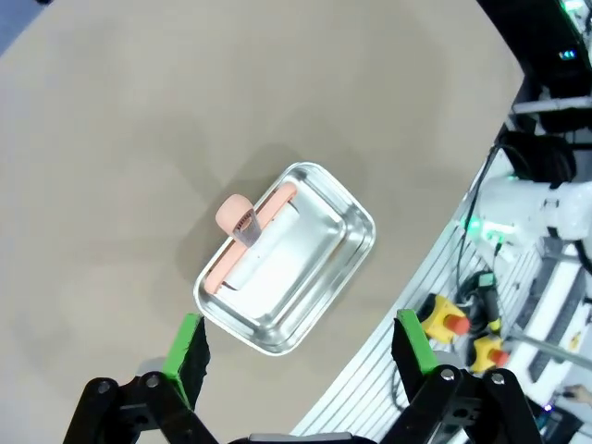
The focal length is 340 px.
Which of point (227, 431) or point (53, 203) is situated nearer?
point (53, 203)

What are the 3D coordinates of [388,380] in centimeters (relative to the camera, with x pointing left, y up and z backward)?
(-20.0, -32.5, -64.3)

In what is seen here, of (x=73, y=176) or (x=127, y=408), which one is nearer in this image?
(x=127, y=408)

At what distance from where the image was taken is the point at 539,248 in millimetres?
801

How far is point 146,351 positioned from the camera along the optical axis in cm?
34.0

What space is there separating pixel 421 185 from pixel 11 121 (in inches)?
20.53

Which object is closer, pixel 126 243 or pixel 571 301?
pixel 126 243

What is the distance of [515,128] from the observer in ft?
5.38

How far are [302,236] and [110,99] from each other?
0.872 feet

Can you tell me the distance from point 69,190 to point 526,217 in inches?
29.55

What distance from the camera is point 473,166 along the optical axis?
473 millimetres

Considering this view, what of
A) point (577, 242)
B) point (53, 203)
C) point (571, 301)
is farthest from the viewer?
point (571, 301)

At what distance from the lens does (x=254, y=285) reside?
0.38m

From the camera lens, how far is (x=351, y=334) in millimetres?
425

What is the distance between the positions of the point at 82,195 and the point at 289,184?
0.22 meters

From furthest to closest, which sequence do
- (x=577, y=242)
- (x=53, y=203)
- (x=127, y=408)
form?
1. (x=577, y=242)
2. (x=53, y=203)
3. (x=127, y=408)

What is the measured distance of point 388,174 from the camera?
1.378 ft

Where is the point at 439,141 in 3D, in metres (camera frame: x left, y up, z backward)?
(-0.210, 0.123, -0.446)

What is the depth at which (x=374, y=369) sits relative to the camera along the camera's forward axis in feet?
2.05

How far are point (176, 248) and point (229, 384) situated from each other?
179 millimetres

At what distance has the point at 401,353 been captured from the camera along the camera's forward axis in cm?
12.2

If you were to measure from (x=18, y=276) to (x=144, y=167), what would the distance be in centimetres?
19.6

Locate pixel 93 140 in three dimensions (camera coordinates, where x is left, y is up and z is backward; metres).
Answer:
(0.210, 0.091, -0.301)
